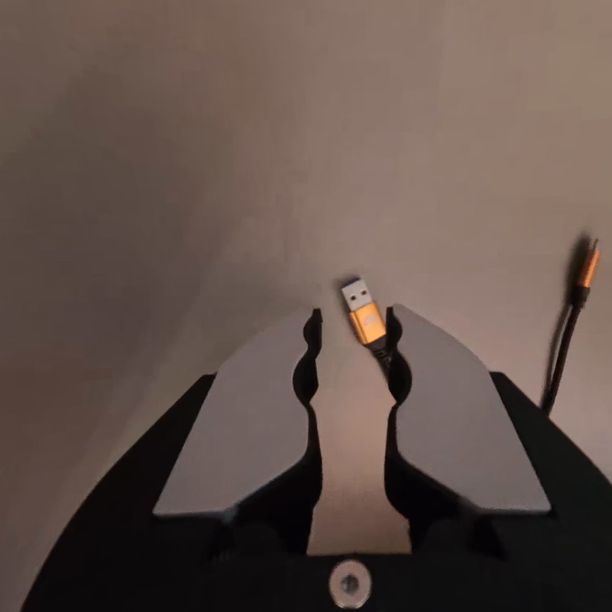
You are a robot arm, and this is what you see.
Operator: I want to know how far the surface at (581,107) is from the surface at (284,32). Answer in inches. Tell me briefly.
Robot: Just about 6.2 inches.
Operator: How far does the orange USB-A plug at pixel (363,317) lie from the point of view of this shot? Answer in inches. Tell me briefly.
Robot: That's 6.8 inches.
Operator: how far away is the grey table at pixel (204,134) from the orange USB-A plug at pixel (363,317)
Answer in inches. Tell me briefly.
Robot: It comes to 4.1 inches.
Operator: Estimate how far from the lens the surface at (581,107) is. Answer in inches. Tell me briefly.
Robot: About 7.2 inches.
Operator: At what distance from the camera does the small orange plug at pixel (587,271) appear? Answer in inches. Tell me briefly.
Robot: It's 7.1 inches away.
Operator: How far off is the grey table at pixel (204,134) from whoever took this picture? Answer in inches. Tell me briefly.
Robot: I'd estimate 6.5 inches.
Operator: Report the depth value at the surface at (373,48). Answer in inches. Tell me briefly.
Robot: It's 6.6 inches away.
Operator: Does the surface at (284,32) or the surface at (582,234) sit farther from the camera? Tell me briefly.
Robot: That's the surface at (582,234).
